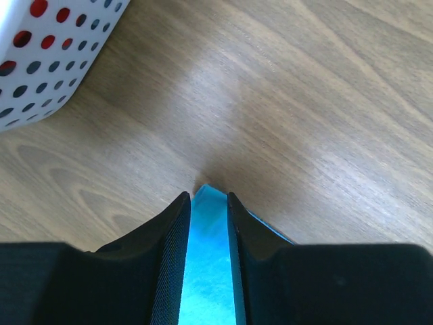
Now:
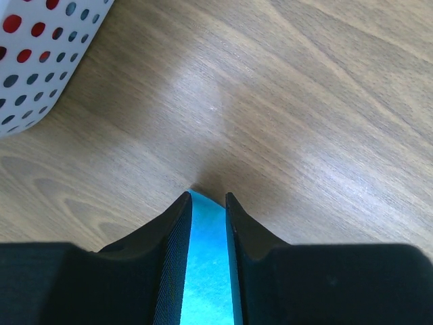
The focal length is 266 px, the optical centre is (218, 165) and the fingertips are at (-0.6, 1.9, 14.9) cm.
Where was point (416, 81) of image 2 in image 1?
out of view
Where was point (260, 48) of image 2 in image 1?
[283, 41]
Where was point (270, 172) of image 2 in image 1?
[289, 169]
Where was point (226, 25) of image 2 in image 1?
[250, 17]
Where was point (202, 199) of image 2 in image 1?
[217, 196]
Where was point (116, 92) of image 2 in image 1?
[134, 83]
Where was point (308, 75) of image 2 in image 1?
[332, 71]
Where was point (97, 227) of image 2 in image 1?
[110, 219]
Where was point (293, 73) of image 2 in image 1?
[317, 68]
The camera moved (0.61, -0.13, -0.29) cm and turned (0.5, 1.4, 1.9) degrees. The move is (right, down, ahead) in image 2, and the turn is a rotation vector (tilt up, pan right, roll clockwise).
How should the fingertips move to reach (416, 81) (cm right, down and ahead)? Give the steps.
Same point in image 1: out of view, so can't triangulate
Depth by eye ~ 13.7 cm
Right of the camera ~ 10.4 cm
Down from the camera ~ -4.4 cm
Offset = (right, down, depth) - fingertips = (10.4, -4.4, 13.7) - (-0.6, 1.9, 14.9) = (11.0, -6.3, -1.2) cm
Would closing now pinch that exact spot? no
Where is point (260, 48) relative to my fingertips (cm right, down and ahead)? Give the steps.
Same point in image 1: (283, 41)
Lens distortion: small
Corrected for the turn = (283, 41) rotated by (-0.5, -1.4, -1.9) degrees = (272, 43)
Shift in x = 272 - 260 = 12 px
Pixels from centre = 272 - 218 = 54 px
Depth = (focal length * move right - pixels from centre * move ahead) / shift = (266 * 0.61 - 54 * (-0.29)) / 12 = (162.26 - (-15.66)) / 12 = 177.92 / 12 = 14.8 cm
Right of the camera = (x - centre x) * depth / focal length = (260 - 218) * 14.8 / 266 = 2.3 cm
Down from the camera = (y - centre y) * depth / focal length = (48 - 165) * 14.8 / 266 = -6.5 cm
Offset = (right, down, depth) - fingertips = (2.3, -6.5, 14.8) - (-0.6, 1.9, 14.9) = (2.9, -8.4, -0.1) cm
Would closing now pinch that exact spot? no
